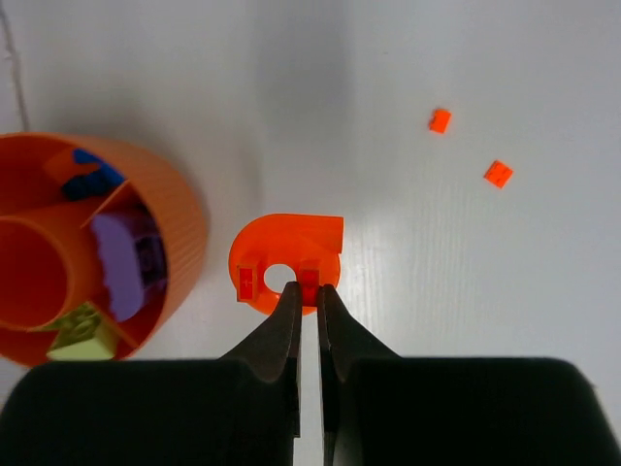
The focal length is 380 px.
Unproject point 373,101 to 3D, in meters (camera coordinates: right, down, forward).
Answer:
(0.042, -0.102, 0.285)

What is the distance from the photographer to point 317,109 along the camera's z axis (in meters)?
0.288

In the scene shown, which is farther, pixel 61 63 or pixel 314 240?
pixel 61 63

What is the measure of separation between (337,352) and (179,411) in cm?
5.5

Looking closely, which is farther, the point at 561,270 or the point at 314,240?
the point at 561,270

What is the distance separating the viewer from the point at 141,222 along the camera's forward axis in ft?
0.752

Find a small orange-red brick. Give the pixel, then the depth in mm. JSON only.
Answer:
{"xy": [498, 175], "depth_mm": 293}

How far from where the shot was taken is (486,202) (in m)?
0.299

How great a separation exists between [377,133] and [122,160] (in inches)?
6.97

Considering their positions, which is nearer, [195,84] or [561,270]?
[195,84]

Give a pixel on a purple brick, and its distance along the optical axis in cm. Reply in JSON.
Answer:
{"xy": [131, 254], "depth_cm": 21.2}

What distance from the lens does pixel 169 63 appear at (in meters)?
0.284

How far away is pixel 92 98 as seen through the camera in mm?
291

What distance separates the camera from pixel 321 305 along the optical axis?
0.407 ft

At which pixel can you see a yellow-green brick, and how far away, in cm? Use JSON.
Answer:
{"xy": [80, 338], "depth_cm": 23.0}

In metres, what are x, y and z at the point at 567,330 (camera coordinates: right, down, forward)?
(0.211, 0.078, 0.319)

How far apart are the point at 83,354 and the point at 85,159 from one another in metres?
0.134

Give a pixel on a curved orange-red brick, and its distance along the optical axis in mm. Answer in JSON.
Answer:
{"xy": [281, 238], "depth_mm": 155}

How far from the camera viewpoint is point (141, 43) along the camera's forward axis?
0.281 meters

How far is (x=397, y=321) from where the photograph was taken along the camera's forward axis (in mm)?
322

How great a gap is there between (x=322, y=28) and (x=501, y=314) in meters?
0.266

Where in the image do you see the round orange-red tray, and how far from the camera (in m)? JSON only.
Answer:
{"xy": [179, 228], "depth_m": 0.236}
